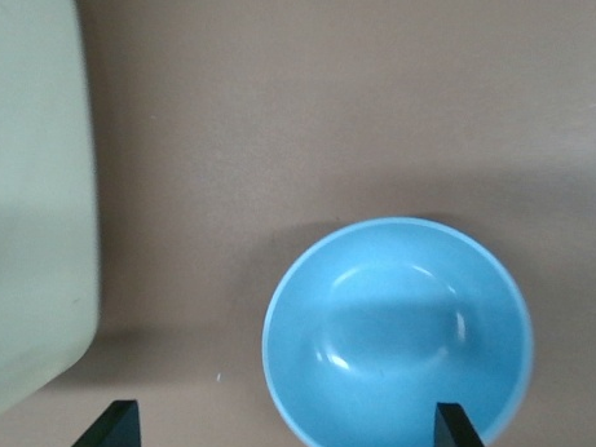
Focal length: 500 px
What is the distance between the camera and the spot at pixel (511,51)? 11.1 inches
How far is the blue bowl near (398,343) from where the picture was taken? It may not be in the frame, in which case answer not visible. 11.4 inches
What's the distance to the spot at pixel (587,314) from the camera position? 11.3 inches
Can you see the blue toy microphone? No
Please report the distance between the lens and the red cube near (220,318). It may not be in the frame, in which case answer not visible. not visible
